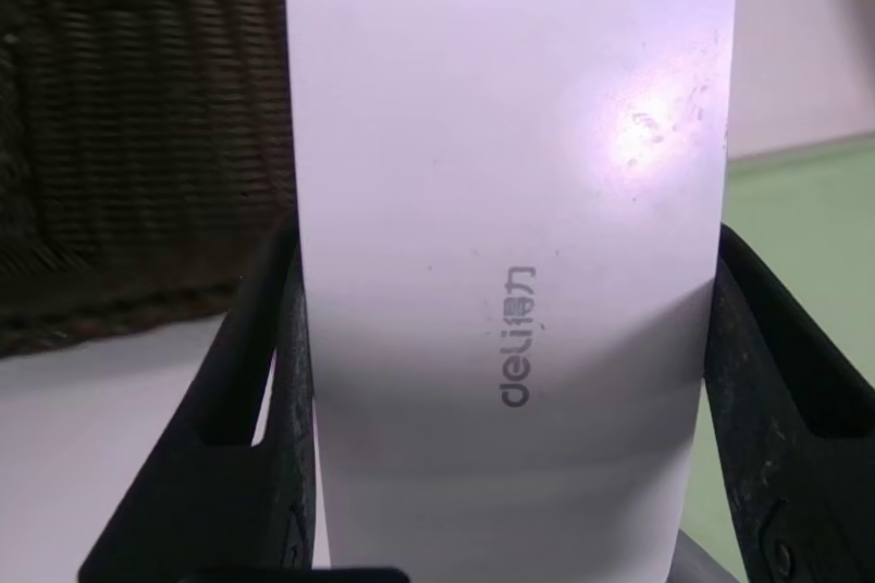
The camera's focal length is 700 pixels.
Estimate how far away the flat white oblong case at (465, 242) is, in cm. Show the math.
True size ≈ 6.8 cm
Endpoints: (300, 242), (717, 242)
Size in pixels = 717 - 300 = 417 px
Distance from the camera = focal length * true size / size in pixels = 700 * 6.8 / 417 = 11.4 cm
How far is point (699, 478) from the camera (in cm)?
34.2
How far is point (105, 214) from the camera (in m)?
0.33
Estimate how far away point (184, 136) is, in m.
0.34
